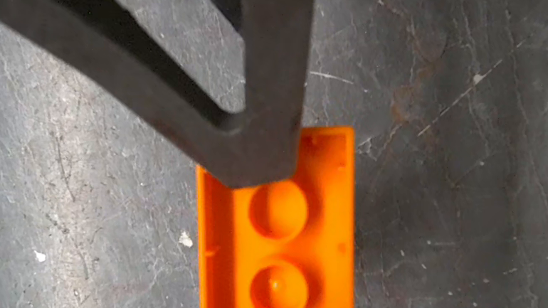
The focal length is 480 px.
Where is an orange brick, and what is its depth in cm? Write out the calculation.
Pixel: (286, 253)
Opposite edges: (198, 252), (354, 252)
Size in pixels = 354 - 198 = 156 px
Actual size ≈ 3.2 cm
Distance = focal length · actual size / size in pixels = 480 · 3.2 / 156 = 9.8 cm
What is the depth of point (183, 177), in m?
0.228
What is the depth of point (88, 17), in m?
0.071
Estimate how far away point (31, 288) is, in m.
0.234
